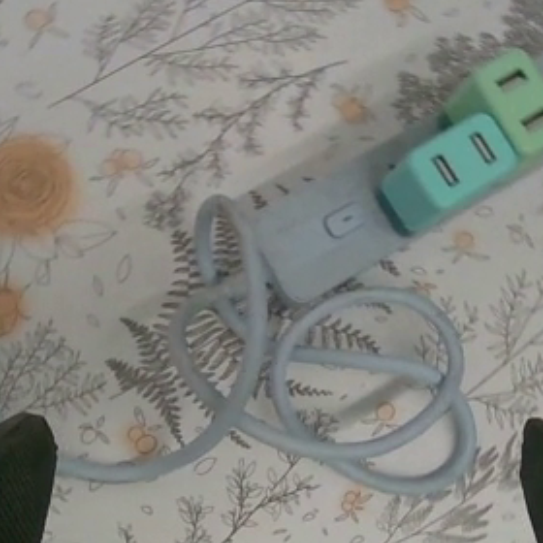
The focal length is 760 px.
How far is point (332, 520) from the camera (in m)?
0.334
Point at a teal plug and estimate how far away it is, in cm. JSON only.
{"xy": [447, 173], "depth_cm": 28.4}
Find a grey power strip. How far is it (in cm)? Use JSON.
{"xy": [326, 231], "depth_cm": 32.0}
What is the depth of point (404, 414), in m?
0.344
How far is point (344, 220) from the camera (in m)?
0.320
